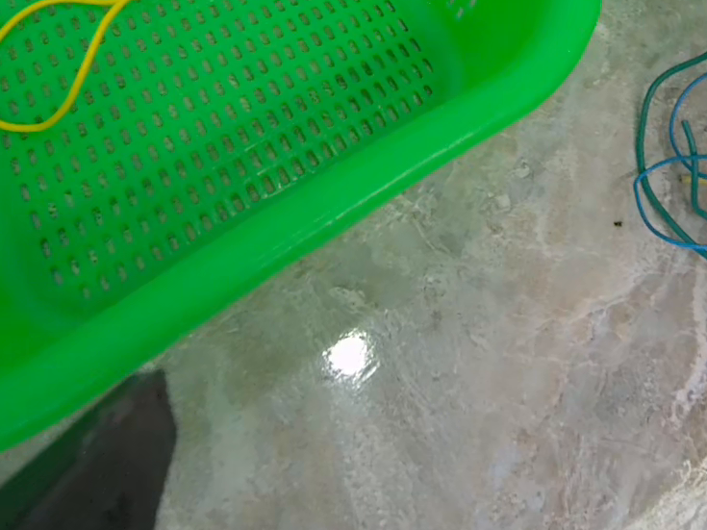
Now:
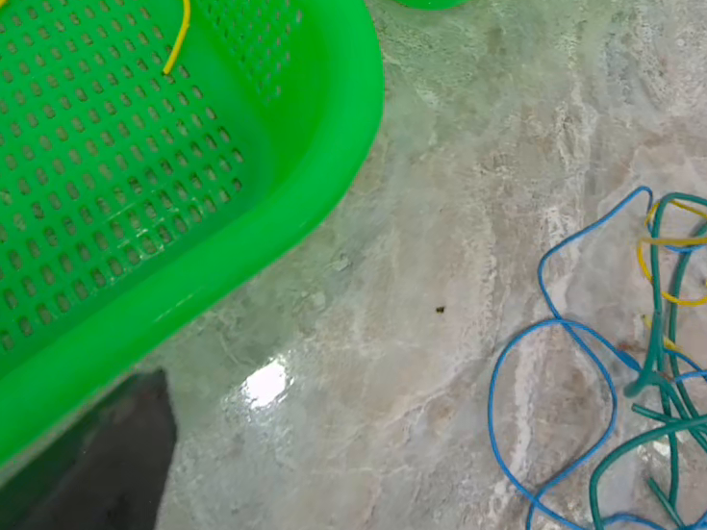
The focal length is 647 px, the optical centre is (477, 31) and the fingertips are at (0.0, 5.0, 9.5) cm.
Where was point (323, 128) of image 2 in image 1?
[543, 19]
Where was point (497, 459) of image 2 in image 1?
[677, 368]
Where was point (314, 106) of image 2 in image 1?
[523, 5]
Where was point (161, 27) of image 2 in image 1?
out of view
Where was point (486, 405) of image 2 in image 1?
[665, 317]
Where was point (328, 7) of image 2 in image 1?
out of view
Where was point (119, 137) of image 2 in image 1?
[325, 39]
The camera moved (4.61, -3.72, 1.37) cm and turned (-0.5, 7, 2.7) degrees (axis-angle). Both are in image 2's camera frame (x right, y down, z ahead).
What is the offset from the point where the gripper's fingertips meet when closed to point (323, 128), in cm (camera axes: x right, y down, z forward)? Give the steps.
Match in image 1: (543, 19)
Lens distortion: small
Corrected for the turn = (543, 19) rotated by (0.5, -7, -2.7) degrees = (463, 12)
Disparity in x = 463 − 323 = 140 px
Pixels from centre = 463 − 477 = -14 px
Depth = (focal length × move right − pixels from centre × move ahead) ÷ disparity = (647 × 4.61 − (-14) × 1.37) ÷ 140 = (2982.67 − (-19.18)) ÷ 140 = 3001.85 ÷ 140 = 21.4 cm
Right of the camera ≈ -5.1 cm
Down from the camera ≈ 3.0 cm
Offset = (right, down, depth) − fingertips = (-5.1, 3.0, 21.4) − (0.0, 5.0, 9.5) = (-5.1, -2.0, 11.9) cm
Would the fingertips close on that exact spot? no
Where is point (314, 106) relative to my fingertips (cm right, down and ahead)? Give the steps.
Match in image 1: (523, 5)
Lens distortion: small
Corrected for the turn = (523, 5) rotated by (0.5, -7, -2.7) degrees = (442, -1)
Disparity in x = 442 − 314 = 128 px
Pixels from centre = 442 − 477 = -35 px
Depth = (focal length × move right − pixels from centre × move ahead) ÷ disparity = (647 × 4.61 − (-35) × 1.37) ÷ 128 = (2982.67 − (-47.95)) ÷ 128 = 3030.62 ÷ 128 = 23.7 cm
Right of the camera ≈ -6.0 cm
Down from the camera ≈ 2.6 cm
Offset = (right, down, depth) − fingertips = (-6.0, 2.6, 23.7) − (0.0, 5.0, 9.5) = (-6.0, -2.4, 14.2) cm
Would the fingertips close on that exact spot? no
